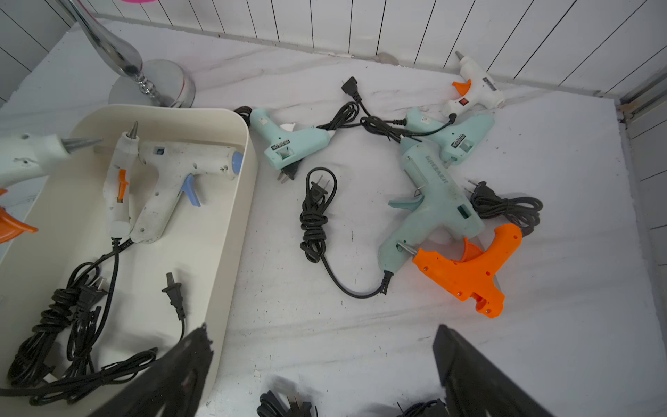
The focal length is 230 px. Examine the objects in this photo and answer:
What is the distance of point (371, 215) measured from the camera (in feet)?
1.141

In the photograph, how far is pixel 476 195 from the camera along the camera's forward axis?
0.333m

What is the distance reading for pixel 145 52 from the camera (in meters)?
0.494

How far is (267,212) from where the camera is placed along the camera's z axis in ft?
1.162

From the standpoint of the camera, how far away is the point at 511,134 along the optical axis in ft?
1.291

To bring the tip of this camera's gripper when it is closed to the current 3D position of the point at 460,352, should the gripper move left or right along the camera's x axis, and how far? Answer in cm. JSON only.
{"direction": "right", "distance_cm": 4.5}

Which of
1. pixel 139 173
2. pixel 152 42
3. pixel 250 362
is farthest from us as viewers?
pixel 152 42

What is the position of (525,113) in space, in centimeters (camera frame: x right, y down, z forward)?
(35.2, -15.6, 40.9)

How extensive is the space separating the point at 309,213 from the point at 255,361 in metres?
0.183

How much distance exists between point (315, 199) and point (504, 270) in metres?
0.273

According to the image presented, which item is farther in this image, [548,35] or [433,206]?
[548,35]

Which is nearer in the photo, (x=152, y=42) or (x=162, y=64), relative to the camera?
(x=162, y=64)

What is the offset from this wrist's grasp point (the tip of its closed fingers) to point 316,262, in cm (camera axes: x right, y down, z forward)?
(-1.2, 1.7, 22.0)

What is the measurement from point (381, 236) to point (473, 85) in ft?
0.995

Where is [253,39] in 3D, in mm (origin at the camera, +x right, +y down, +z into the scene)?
(-157, -344, 510)

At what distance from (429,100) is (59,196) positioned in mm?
585

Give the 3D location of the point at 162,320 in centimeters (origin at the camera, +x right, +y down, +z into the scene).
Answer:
(-21.3, 13.6, 30.4)

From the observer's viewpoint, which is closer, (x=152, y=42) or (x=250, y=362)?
(x=250, y=362)

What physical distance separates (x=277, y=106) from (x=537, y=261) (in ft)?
1.515

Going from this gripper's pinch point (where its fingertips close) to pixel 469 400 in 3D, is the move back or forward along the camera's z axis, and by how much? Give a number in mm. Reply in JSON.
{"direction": "back", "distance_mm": 18}

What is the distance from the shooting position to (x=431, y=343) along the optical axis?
0.285 metres

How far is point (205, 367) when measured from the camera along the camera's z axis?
0.091 metres

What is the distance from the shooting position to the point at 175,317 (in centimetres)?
30.5

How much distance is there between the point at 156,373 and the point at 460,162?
1.353 feet

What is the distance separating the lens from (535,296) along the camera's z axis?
300mm

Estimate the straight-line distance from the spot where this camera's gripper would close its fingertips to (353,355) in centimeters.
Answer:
22.3

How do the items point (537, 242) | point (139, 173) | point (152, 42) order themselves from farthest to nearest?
point (152, 42), point (139, 173), point (537, 242)
